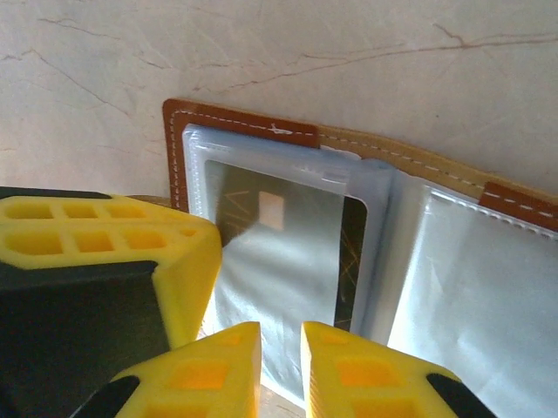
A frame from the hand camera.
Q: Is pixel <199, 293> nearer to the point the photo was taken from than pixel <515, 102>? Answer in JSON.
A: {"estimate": false}
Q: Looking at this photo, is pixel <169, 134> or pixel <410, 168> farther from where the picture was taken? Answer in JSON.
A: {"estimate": "pixel <169, 134>"}
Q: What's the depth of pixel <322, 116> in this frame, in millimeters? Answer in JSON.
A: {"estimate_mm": 93}
